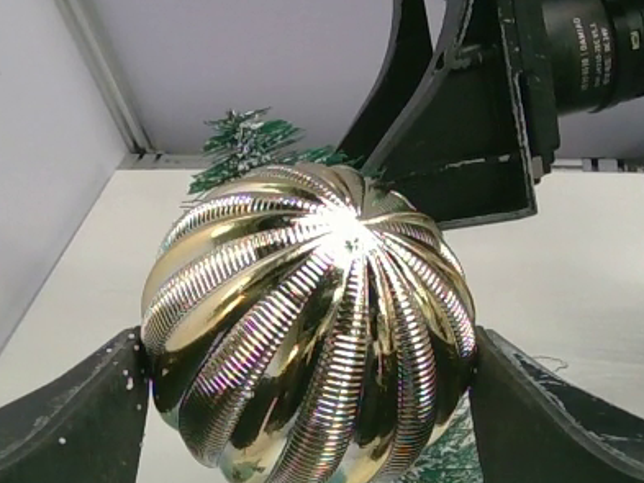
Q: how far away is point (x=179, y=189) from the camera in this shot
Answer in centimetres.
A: It's about 87.3 cm away.
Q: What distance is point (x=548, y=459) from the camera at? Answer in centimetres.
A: It's roughly 9.5 cm from the lens.
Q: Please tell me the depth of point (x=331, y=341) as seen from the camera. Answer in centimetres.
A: The camera is 12.3 cm from point (x=331, y=341).
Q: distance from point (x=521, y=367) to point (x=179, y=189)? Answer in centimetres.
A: Roughly 79.7 cm in a straight line.
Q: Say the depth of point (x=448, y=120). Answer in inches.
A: Roughly 9.5 in from the viewpoint.
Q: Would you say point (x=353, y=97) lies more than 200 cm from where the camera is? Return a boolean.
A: False
